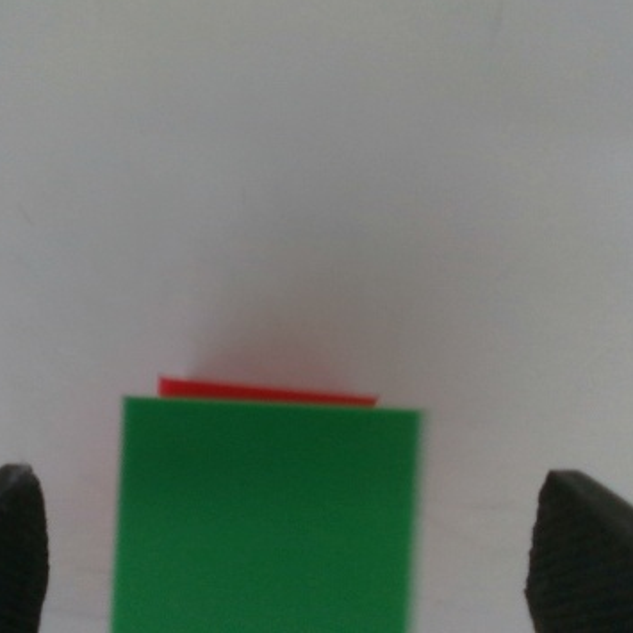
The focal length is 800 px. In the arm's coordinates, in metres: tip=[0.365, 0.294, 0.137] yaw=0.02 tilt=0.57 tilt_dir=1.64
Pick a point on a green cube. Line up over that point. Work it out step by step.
Green cube: at (266, 507)
Spot straight below the gripper: (281, 528)
Gap right in the picture ≈ -0.003 m
Gap up in the picture ≈ 0.003 m
Picture right, in the arm's axes = (cos(yaw), sin(yaw)) = (cos(0.02), sin(0.02)) = (1.000, 0.020)
Picture up, in the arm's axes = (-sin(yaw), cos(yaw)) = (-0.020, 1.000)
Move = gap right × picture right + gap up × picture up = -0.003 × (1.000, 0.020) + 0.003 × (-0.020, 1.000) = (-0.003, 0.003) m
New position = tip + move = (0.365, 0.294) + (-0.003, 0.003) = (0.362, 0.297) m
Distance to move = √((-0.003)² + 0.003²) = 0.004 m
Lined up before moving (within 0.02 m)? 0.004 < 0.02, so yes
